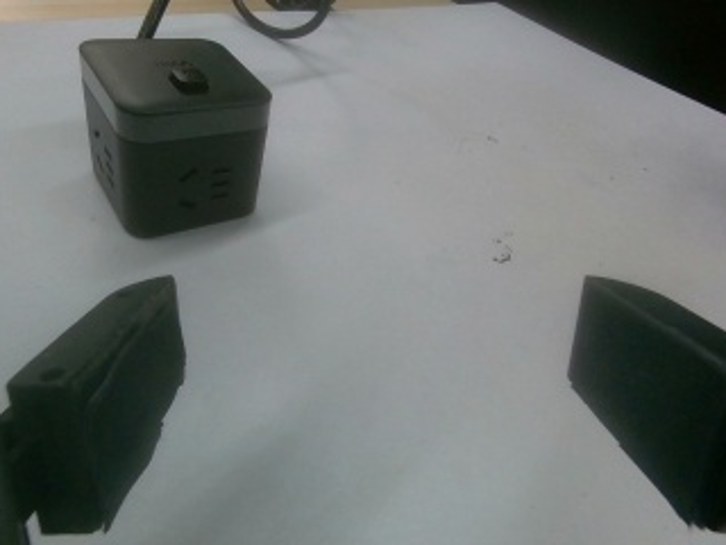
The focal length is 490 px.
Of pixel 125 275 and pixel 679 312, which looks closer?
pixel 679 312

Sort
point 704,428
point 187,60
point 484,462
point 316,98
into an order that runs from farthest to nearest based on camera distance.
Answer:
1. point 316,98
2. point 187,60
3. point 484,462
4. point 704,428

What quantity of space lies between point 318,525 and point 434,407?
0.059 m

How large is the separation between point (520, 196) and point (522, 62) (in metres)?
0.249

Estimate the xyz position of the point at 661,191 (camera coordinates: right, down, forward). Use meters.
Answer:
(0.209, -0.057, 0.359)

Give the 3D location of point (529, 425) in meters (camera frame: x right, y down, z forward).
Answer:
(0.061, 0.056, 0.185)

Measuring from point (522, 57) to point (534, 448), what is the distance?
43.2cm

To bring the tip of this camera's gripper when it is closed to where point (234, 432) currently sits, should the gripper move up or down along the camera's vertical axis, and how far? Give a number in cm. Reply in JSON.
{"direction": "down", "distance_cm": 4.2}

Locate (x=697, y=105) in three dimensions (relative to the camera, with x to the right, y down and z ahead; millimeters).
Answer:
(342, -171, 527)

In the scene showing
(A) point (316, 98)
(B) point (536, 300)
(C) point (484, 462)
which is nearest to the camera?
(C) point (484, 462)

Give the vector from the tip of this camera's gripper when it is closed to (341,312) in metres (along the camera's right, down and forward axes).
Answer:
(-0.011, 0.008, 0.084)

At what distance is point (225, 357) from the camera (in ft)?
0.550

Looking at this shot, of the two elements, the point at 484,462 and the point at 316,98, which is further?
the point at 316,98

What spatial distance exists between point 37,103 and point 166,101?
0.420 feet

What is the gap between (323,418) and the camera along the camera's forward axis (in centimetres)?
16.2

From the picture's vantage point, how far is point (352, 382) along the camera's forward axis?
176mm

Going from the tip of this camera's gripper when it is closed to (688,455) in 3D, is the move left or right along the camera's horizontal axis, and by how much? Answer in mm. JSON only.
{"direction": "right", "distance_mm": 44}

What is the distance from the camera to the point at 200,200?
198mm

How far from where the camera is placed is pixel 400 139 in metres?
0.313

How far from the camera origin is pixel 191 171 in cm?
18.6

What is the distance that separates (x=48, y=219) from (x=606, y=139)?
1.283 feet

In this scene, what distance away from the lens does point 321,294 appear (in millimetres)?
201

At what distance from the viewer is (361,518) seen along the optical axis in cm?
14.4

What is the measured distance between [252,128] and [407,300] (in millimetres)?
95

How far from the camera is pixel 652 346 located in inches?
3.12

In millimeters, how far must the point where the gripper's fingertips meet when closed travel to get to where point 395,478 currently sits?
71

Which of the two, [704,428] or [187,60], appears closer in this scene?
[704,428]
